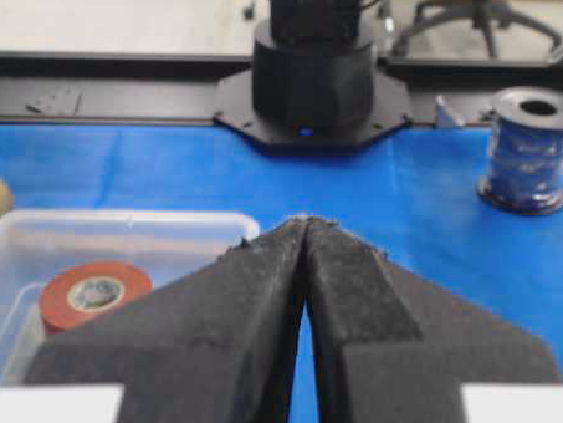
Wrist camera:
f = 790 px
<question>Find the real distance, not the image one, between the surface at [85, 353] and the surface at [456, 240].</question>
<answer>The segment joining the surface at [85, 353] and the surface at [456, 240] has a length of 52.0 centimetres.</answer>
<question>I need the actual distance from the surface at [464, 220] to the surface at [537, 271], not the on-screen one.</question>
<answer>The vector from the surface at [464, 220] to the surface at [537, 271] has a length of 47.3 centimetres.</answer>
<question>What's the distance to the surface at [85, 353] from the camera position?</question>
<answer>The surface at [85, 353] appears at a camera distance of 6.5 centimetres.</answer>
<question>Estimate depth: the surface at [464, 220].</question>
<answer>The surface at [464, 220] appears at a camera distance of 58.6 centimetres.</answer>
